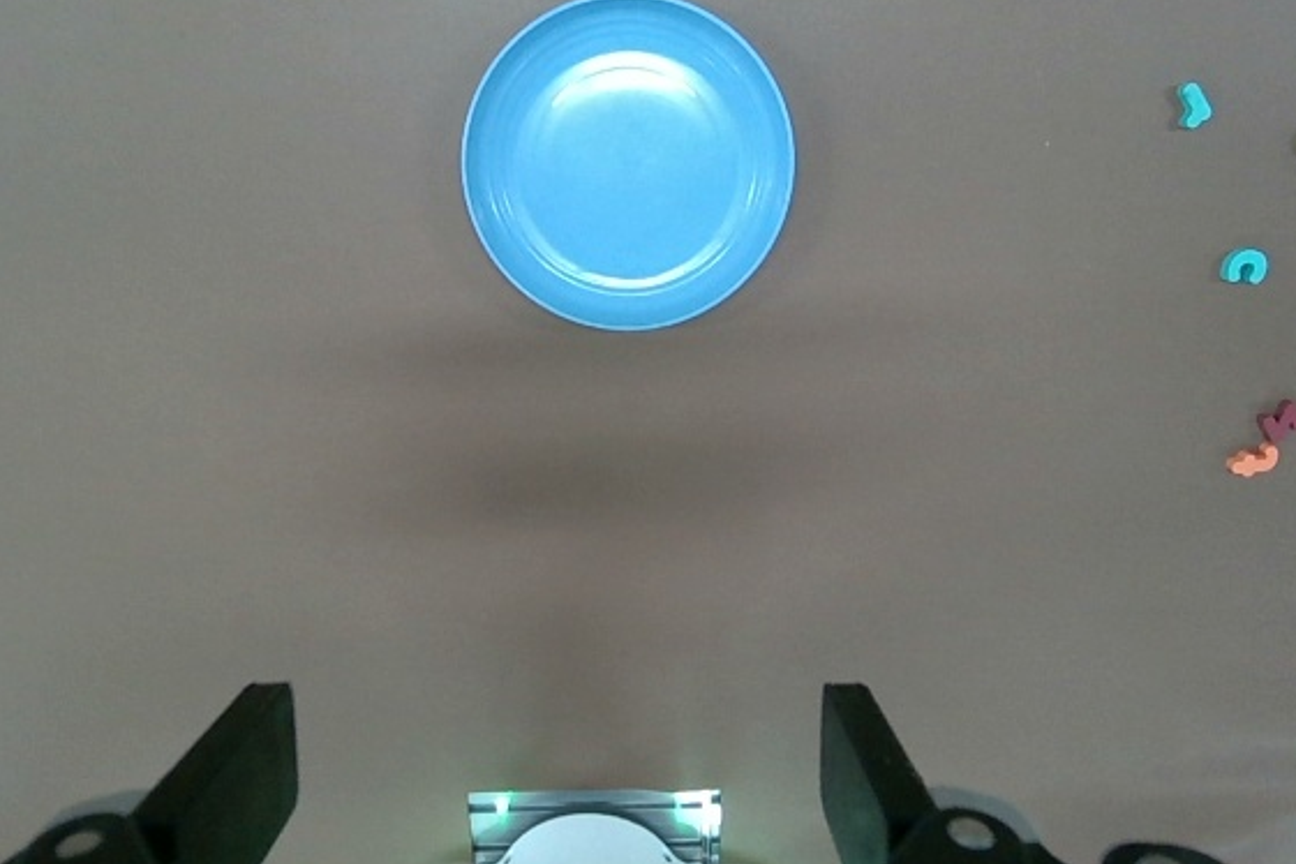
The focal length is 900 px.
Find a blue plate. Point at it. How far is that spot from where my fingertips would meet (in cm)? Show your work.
Where the fingertips would meet: pixel (560, 701), depth ~ 16.4 cm
Blue plate: pixel (627, 146), depth ~ 54.3 cm
Forward = object depth - fingertip depth = 54.3 - 16.4 = 37.9 cm
Right of the fingertips ~ 1.6 cm
Down from the fingertips ~ -19.4 cm
Total distance = sqrt(forward**2 + right**2 + down**2) = sqrt(37.9**2 + 1.6**2 + (-19.4)**2) = 42.6 cm
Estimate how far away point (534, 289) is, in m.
0.552
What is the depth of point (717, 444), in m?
0.602
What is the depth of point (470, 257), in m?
0.567
